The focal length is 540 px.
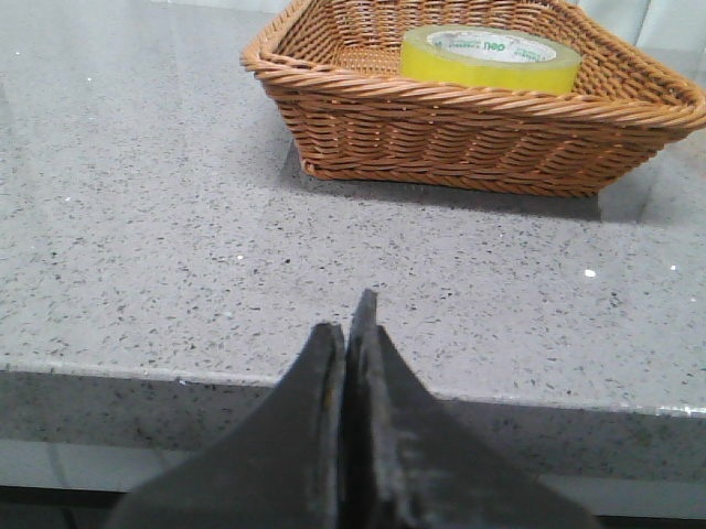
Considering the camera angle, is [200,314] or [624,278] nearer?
[200,314]

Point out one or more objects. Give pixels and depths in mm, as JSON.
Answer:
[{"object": "brown basket", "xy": [474, 121], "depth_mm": 261}]

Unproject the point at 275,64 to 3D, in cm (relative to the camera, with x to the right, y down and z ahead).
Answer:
(-3.7, -8.3, 25.6)

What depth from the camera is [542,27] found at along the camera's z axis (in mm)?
512

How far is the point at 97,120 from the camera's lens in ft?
1.175

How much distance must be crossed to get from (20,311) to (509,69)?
0.261 m

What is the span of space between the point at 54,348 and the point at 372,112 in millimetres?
167

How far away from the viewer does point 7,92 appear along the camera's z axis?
39.0 cm

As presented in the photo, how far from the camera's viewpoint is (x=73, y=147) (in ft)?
1.054

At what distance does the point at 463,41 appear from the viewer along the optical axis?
0.378m

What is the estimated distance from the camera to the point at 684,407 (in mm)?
186

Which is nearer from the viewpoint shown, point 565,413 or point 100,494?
point 565,413

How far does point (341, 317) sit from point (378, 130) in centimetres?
10.9

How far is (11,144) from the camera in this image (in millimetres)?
318

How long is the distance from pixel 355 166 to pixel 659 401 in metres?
0.181

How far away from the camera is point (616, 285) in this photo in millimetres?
244

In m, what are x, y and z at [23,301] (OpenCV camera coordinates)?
(-0.124, 0.023, 0.205)

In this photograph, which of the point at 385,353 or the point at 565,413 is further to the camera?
the point at 565,413
